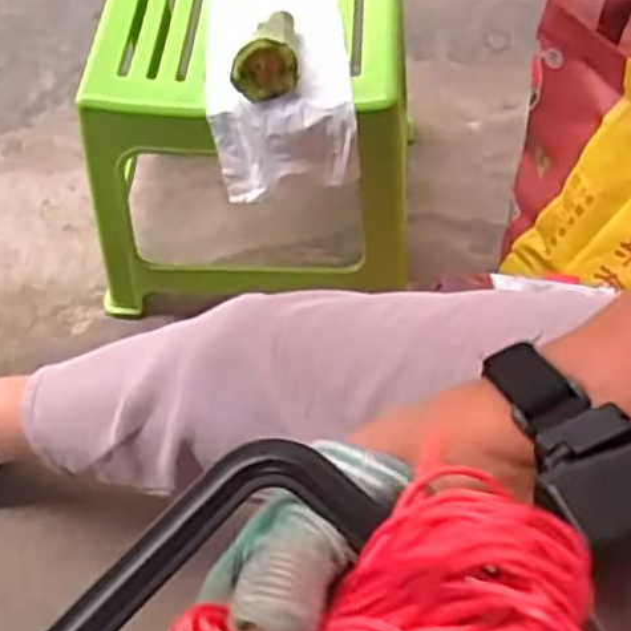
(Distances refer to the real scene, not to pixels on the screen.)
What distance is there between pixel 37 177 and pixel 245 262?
0.306m

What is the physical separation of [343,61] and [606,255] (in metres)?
0.292

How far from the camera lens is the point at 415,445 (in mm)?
349

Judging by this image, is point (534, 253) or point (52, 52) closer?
point (534, 253)

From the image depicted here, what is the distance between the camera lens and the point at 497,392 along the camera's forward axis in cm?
35.4

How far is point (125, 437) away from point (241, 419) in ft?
0.469

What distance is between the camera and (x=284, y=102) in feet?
2.414

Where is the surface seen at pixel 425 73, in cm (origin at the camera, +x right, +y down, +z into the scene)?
(13.7, -30.4, 112.0)

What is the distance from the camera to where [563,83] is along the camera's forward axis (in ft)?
2.692

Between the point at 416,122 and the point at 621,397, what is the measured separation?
788mm

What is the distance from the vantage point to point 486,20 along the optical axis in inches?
45.37

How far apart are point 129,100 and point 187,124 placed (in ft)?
0.176

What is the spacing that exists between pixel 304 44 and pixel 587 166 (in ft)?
0.896

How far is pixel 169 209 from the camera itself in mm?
1036

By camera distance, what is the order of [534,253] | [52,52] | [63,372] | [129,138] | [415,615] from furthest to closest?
[52,52]
[534,253]
[129,138]
[63,372]
[415,615]

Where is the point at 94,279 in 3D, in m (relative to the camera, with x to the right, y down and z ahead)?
(-0.249, -0.041, 0.982)

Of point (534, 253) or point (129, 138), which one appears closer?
point (129, 138)

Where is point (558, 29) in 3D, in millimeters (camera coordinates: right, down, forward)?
(214, -253, 795)

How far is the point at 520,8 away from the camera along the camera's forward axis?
45.52 inches

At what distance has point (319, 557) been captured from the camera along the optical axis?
0.909 ft

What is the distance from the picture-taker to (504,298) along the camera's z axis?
19.10 inches

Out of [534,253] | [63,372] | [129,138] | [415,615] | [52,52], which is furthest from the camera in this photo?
[52,52]
